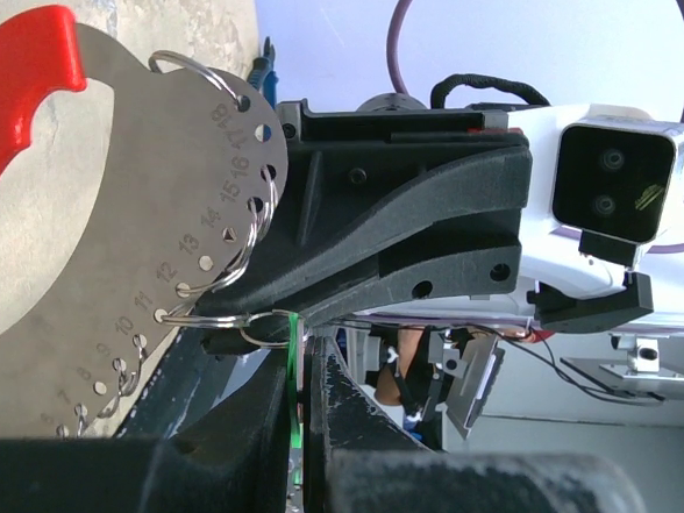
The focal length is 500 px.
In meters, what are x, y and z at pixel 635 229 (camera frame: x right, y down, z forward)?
(0.113, -0.010, 0.195)

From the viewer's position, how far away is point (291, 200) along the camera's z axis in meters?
0.173

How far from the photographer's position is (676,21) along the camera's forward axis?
64.3 cm

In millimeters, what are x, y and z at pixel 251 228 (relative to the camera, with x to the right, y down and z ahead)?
(-27, -8, 148)

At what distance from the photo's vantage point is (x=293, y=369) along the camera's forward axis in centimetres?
11.2

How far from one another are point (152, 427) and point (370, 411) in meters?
0.405

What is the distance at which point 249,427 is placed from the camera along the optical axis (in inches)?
3.09

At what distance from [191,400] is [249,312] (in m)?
0.401

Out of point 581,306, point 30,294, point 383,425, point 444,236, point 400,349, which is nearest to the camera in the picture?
point 383,425

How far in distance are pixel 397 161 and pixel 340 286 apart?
0.055 meters

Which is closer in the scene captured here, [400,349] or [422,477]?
[422,477]

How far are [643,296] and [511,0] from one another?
17.15 inches

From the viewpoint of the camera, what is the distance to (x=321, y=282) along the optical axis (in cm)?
16.1

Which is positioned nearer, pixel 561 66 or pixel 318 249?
pixel 318 249

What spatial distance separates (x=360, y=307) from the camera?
166 millimetres

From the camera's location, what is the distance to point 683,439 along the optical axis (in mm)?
3212

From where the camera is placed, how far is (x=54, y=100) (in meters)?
0.307

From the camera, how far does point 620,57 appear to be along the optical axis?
67.5cm

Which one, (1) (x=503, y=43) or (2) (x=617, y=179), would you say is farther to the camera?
(1) (x=503, y=43)

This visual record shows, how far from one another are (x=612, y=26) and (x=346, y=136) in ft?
2.053

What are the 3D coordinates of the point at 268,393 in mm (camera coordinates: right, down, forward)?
(-14, 26, 95)

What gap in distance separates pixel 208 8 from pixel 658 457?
3695 mm

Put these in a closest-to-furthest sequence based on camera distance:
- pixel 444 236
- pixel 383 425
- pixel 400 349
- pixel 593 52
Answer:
pixel 383 425, pixel 444 236, pixel 593 52, pixel 400 349
